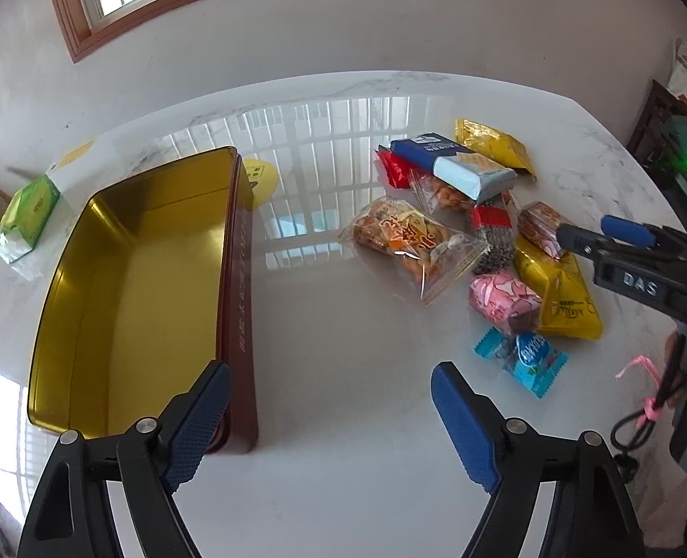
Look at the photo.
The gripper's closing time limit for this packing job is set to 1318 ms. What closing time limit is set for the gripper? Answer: 1318 ms
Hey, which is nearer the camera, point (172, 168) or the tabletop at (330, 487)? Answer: tabletop at (330, 487)
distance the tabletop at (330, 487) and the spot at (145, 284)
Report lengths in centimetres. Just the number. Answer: 21.3
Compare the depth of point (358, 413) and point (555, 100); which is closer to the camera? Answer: point (358, 413)
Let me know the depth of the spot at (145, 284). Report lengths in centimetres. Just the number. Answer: 21.5
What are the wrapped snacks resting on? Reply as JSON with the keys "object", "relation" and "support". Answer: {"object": "wrapped snacks", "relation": "on", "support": "white table"}
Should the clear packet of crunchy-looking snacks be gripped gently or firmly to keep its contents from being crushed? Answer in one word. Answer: Gently
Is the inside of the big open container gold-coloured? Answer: Yes, the inside of the big open container is gold-coloured.
